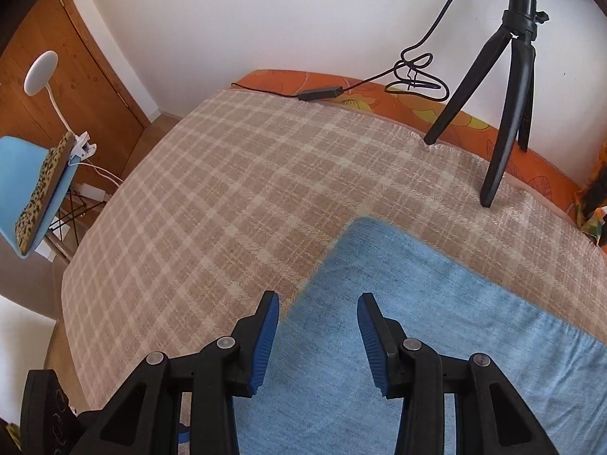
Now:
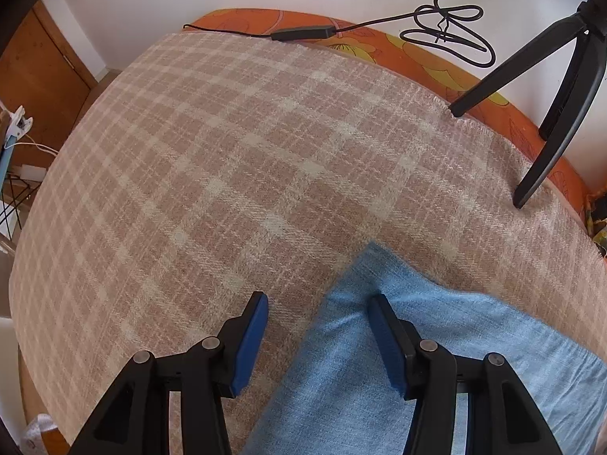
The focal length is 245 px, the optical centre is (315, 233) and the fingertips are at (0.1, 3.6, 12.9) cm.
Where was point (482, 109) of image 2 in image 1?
[459, 135]
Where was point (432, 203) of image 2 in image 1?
[402, 205]
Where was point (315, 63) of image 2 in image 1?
[327, 117]
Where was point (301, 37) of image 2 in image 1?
[319, 97]
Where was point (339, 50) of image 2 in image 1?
[346, 105]
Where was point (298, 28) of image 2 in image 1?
[316, 90]
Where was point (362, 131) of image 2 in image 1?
[355, 163]
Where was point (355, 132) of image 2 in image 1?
[350, 163]
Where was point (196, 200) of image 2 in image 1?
[245, 208]
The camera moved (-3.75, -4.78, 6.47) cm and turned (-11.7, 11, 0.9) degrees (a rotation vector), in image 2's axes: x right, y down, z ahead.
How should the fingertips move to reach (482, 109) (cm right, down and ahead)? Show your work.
Same point in image 1: (459, 135)
Lens distortion: too large to triangulate
Estimated depth: about 17.3 cm
Right of the camera: about 16.1 cm
Down from the camera: about -12.1 cm
From the fingertips = (right, down, depth) - fingertips = (16.1, -12.1, 17.3) - (0.1, 3.6, 12.9) = (16.0, -15.7, 4.4) cm
Between the fingers? no
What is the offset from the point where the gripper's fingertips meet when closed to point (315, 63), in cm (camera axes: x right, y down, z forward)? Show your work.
Same point in image 1: (327, 117)
Lens distortion: large, but it mostly cancels out here
Without the rotation = (327, 117) rotated by (11.7, -11, -0.9) degrees = (275, 46)
Parallax in x = 275 - 315 = -40 px
Pixels from centre = 275 - 315 = -40 px
Depth = (focal length * move right - pixels from centre * move ahead) / parallax = (245 * (-3.75) - (-40) * 6.47) / (-40) = (-918.75 - (-258.8)) / (-40) = -659.95 / (-40) = 16.5 cm
Right of the camera: about 0.0 cm
Down from the camera: about -14.0 cm
From the fingertips = (right, down, depth) - fingertips = (0.0, -14.0, 16.5) - (0.1, 3.6, 12.9) = (-0.1, -17.6, 3.6) cm
Between the fingers? no
